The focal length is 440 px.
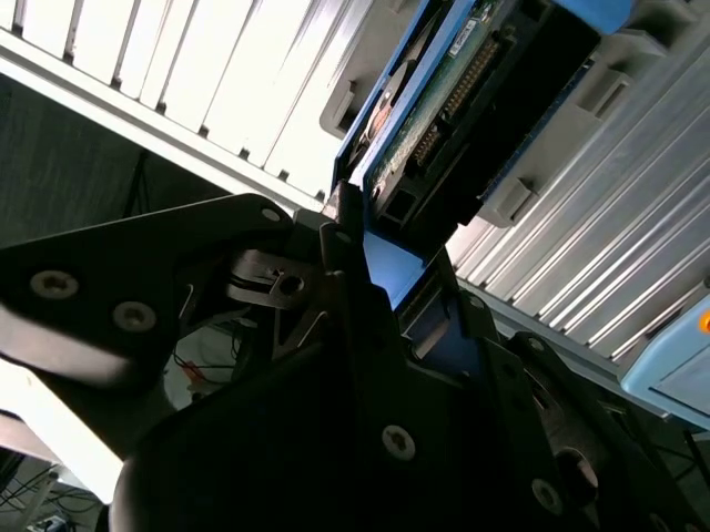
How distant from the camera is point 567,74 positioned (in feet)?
0.353

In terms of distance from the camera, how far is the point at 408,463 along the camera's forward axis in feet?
0.213

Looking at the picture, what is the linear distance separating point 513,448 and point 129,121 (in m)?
0.417

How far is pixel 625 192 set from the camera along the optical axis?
0.413m

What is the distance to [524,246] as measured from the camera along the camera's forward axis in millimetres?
447

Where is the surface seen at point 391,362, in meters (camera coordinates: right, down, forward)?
(0.007, 0.018, 0.081)

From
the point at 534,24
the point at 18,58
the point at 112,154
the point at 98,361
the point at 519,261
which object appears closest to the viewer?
the point at 98,361

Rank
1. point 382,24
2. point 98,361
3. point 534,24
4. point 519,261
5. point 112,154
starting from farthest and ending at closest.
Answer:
point 112,154 → point 519,261 → point 382,24 → point 534,24 → point 98,361

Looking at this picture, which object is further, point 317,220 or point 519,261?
point 519,261

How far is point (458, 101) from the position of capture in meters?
0.117

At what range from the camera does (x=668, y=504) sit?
86 mm

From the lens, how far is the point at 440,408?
3.14 inches

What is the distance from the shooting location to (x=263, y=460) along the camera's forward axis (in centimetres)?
6.0

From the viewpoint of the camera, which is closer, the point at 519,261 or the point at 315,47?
the point at 315,47

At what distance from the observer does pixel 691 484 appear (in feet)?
5.967

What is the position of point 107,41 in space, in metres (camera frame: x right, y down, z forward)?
(-0.200, -0.180, 0.353)

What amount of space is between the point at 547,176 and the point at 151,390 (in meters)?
0.401

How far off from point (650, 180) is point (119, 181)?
131.6cm

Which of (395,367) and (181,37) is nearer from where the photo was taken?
(395,367)

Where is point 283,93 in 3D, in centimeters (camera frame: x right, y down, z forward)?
(-6.0, -14.5, 37.3)

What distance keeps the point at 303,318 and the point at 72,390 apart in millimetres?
47

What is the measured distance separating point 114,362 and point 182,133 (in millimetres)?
371

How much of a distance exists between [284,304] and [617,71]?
36.5cm
